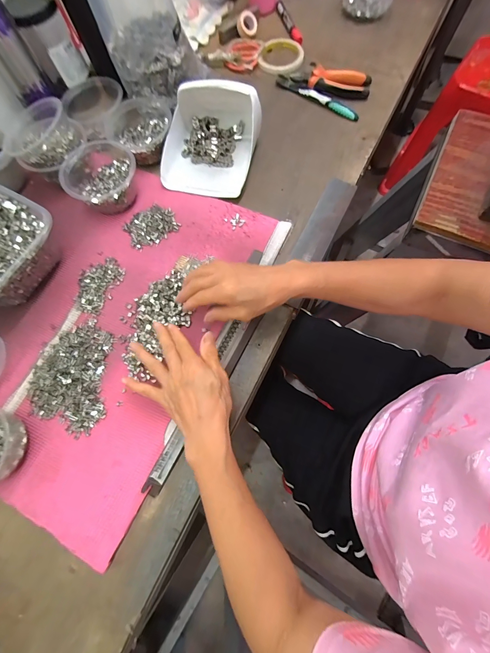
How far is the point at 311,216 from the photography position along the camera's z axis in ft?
1.579

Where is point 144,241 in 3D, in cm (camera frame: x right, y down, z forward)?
(-16.2, -13.7, 47.4)

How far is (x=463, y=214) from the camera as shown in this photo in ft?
1.677

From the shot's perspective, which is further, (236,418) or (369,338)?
(369,338)

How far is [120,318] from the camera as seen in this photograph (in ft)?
1.437

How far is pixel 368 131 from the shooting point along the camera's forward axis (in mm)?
536

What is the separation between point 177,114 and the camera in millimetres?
519

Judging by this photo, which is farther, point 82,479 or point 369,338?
point 369,338

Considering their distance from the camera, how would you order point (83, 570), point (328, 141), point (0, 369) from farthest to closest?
point (328, 141) > point (0, 369) > point (83, 570)

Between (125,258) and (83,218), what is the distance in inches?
4.52

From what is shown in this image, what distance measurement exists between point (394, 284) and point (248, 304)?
0.180m

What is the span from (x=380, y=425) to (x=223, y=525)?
0.893ft

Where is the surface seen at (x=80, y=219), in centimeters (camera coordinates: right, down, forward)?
(-27.8, -18.1, 49.7)

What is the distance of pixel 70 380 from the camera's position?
0.405 meters

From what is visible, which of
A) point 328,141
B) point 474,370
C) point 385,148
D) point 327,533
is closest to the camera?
point 474,370

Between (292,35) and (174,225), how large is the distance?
533mm

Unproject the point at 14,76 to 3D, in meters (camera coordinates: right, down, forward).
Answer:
(-0.387, -0.421, 0.494)

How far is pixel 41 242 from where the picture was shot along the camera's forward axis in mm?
416

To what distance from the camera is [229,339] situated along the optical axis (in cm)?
41.1

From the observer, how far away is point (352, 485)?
0.446 metres

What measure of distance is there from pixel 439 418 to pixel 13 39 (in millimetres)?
808

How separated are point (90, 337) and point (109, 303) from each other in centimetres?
5.8

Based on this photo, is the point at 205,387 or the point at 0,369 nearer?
the point at 205,387
